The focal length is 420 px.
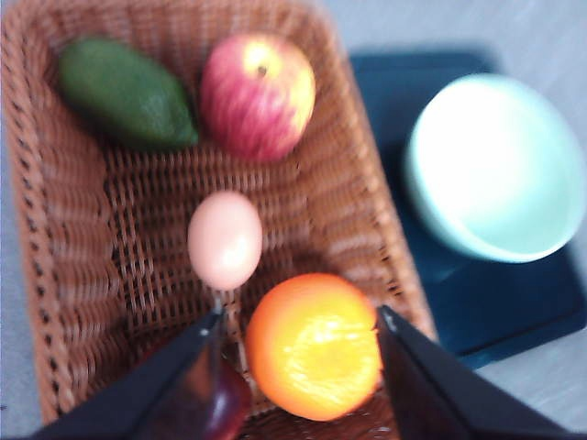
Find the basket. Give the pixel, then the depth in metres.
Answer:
(72, 229), 0.223 metres

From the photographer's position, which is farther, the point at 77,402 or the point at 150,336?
the point at 150,336

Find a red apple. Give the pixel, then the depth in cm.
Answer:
(257, 97), 23.3 cm

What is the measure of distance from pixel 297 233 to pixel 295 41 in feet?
0.445

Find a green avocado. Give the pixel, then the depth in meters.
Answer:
(128, 92), 0.231 meters

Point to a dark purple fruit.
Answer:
(229, 403)

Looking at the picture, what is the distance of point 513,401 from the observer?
0.078 metres

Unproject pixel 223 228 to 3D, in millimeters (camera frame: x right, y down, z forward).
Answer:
(-47, 5, 240)

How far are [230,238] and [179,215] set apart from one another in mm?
55

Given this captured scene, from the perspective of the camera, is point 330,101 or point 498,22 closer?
point 330,101

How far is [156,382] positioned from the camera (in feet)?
0.278

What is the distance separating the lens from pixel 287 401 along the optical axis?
0.712 ft

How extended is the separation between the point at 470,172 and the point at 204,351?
0.312 m

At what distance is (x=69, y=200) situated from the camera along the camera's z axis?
226 millimetres

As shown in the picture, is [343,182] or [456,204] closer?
[343,182]

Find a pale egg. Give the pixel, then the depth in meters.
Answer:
(226, 238), 0.238 meters

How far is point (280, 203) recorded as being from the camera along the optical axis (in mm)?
297

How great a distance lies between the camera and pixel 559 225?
30.7 centimetres

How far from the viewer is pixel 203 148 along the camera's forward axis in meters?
0.290

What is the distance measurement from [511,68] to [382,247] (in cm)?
27.7

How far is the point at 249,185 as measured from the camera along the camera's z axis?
0.294 m

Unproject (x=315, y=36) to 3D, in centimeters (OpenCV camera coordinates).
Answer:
(0.7, -12.6, 28.6)
